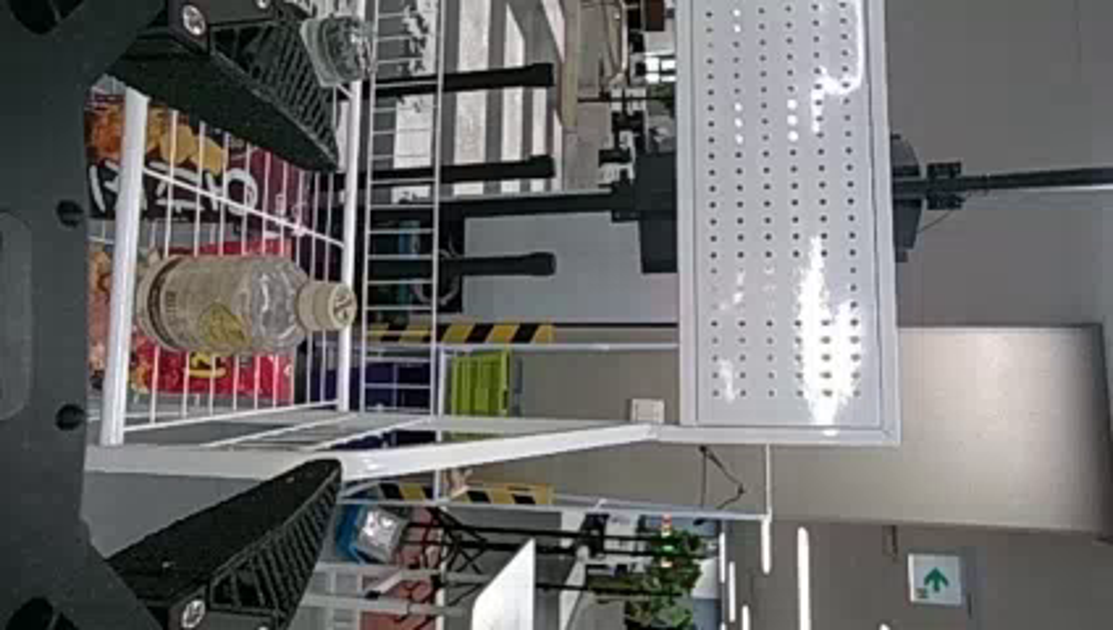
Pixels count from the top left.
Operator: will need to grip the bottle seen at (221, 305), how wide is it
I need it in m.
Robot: Around 0.057 meters.
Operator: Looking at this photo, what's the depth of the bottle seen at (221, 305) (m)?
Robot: Around 0.333 meters.
